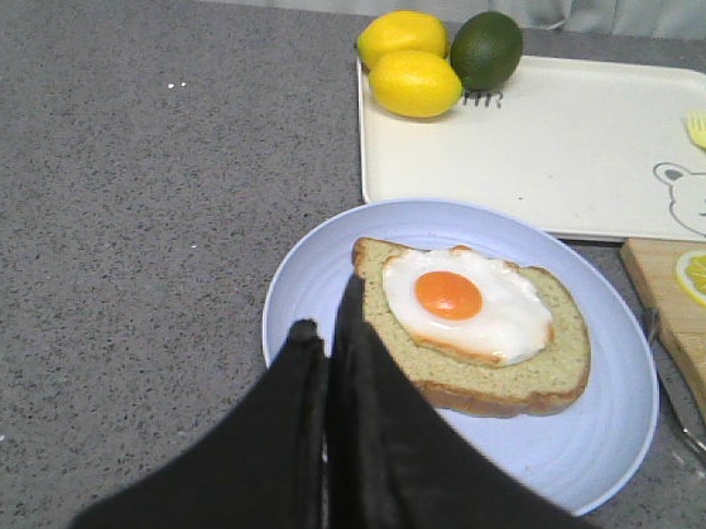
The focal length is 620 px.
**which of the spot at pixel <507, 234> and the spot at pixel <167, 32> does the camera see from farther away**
the spot at pixel <167, 32>

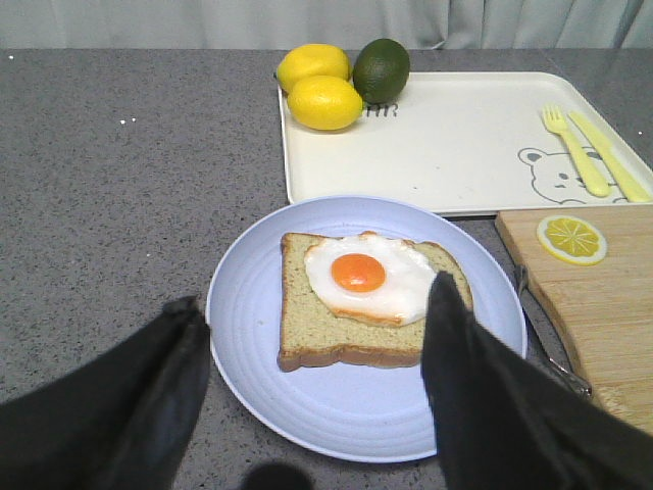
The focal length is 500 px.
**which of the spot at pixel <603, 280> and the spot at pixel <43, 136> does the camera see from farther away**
the spot at pixel <43, 136>

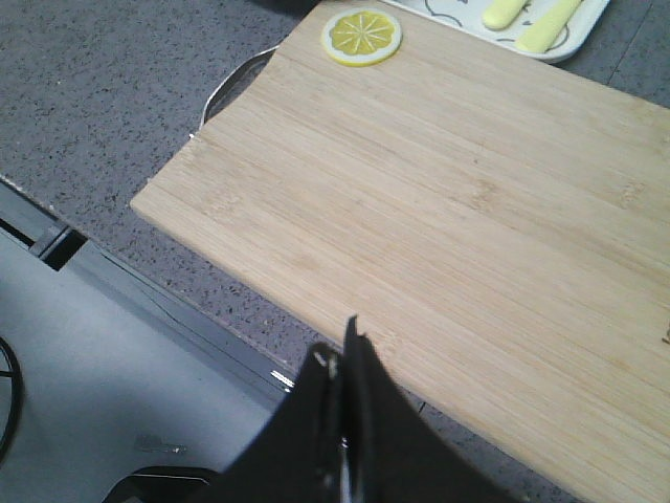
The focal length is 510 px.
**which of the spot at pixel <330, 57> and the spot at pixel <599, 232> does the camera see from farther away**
the spot at pixel <330, 57>

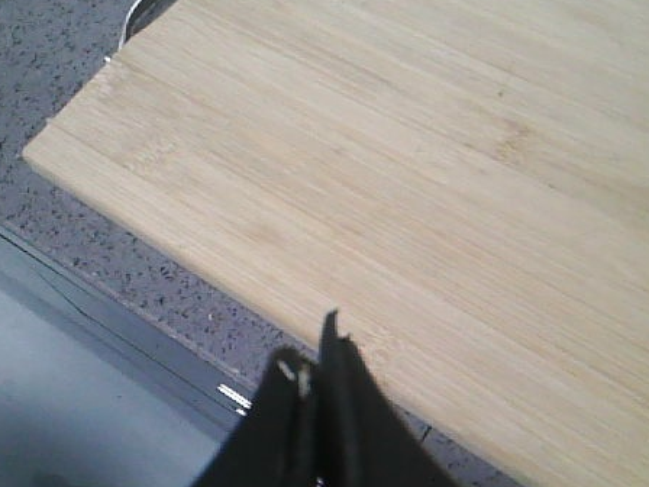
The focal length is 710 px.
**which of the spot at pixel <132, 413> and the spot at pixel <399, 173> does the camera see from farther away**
the spot at pixel <132, 413>

